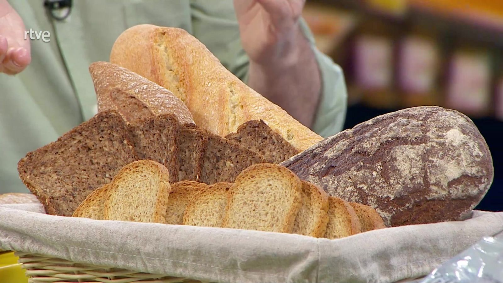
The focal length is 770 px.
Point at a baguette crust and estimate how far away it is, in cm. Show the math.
Location: (202, 83)
Edges: (120, 35), (311, 145)
Apparent size = sqrt((311 - 120)^2 + (145 - 35)^2) = 220 px
Physical size: about 26.0 cm
Depth = focal length * physical size / apparent size = 770 * 26.0 / 220 = 91.0 cm
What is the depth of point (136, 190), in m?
0.638
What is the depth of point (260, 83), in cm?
122.1
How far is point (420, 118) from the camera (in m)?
0.665
